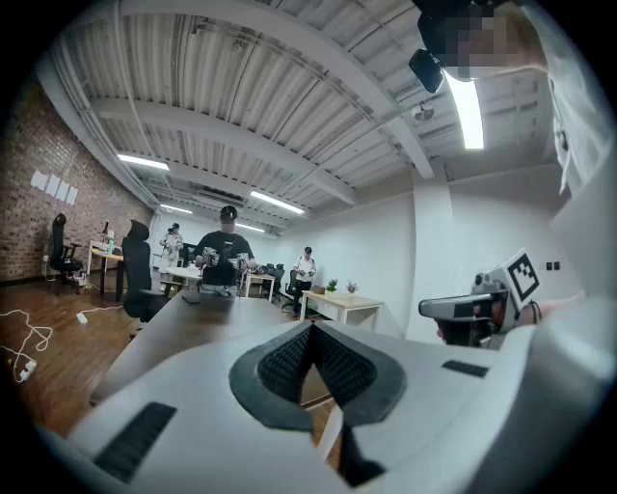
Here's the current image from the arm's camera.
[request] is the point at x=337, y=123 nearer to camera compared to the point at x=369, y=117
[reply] nope
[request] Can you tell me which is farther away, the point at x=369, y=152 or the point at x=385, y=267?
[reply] The point at x=385, y=267.
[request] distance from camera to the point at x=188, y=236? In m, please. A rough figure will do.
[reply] Estimated at 4.8 m.
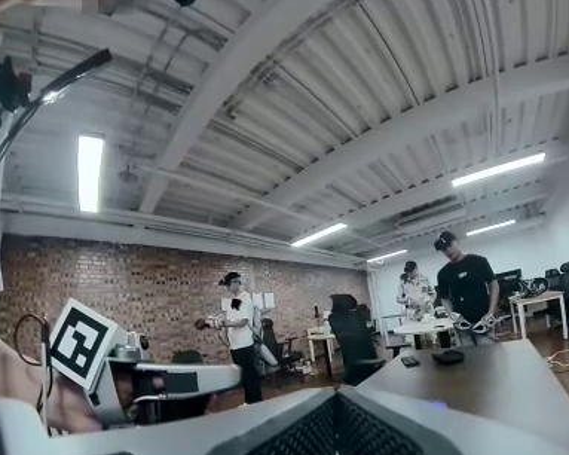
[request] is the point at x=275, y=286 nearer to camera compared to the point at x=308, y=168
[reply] nope
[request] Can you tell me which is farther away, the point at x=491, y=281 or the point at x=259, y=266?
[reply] The point at x=259, y=266.
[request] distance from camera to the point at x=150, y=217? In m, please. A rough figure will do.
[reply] Estimated at 3.1 m.
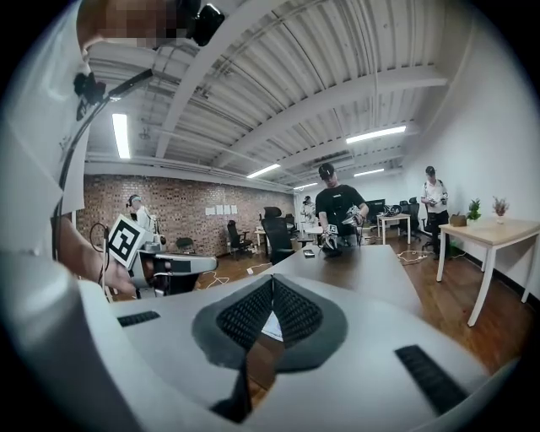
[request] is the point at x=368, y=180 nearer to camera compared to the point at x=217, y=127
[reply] nope
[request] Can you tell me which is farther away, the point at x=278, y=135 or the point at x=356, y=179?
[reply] The point at x=356, y=179.
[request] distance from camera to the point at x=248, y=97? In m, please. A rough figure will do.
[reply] Estimated at 1.6 m.
